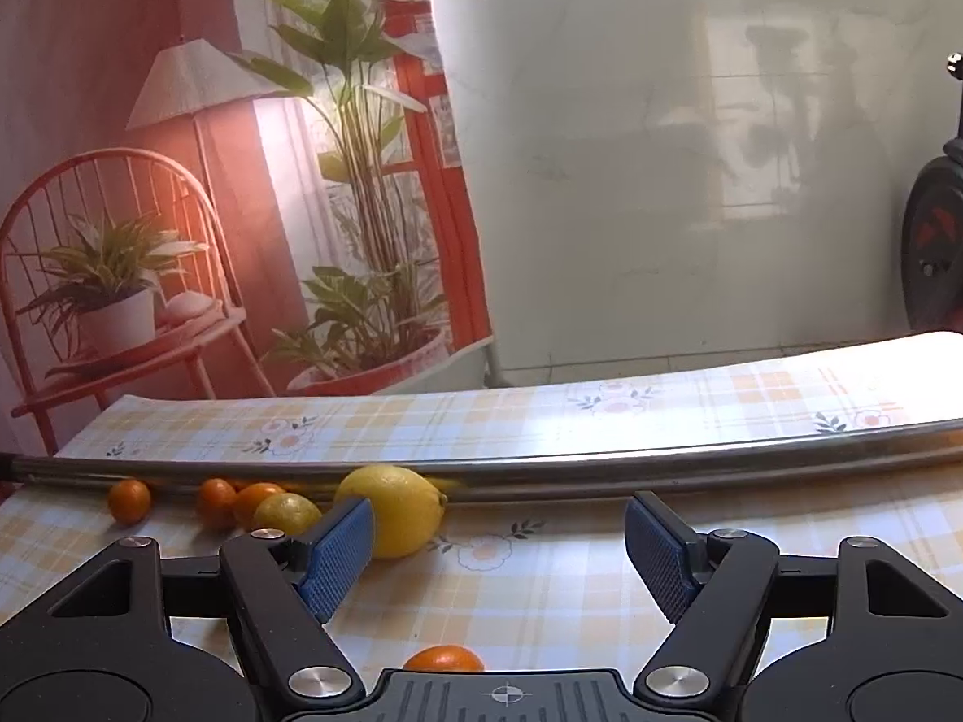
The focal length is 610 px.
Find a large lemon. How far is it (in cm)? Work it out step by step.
Location: (407, 503)
Edge pixels: (367, 466), (422, 545)
Size in the image = sqrt((422 - 367)**2 + (545 - 466)**2) = 96 px
Physical size ~ 5.5 cm
Distance = focal length * physical size / size in the image = 610 * 5.5 / 96 = 34.9 cm
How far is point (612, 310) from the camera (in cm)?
147.9
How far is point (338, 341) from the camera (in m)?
1.130
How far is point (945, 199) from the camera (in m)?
0.928
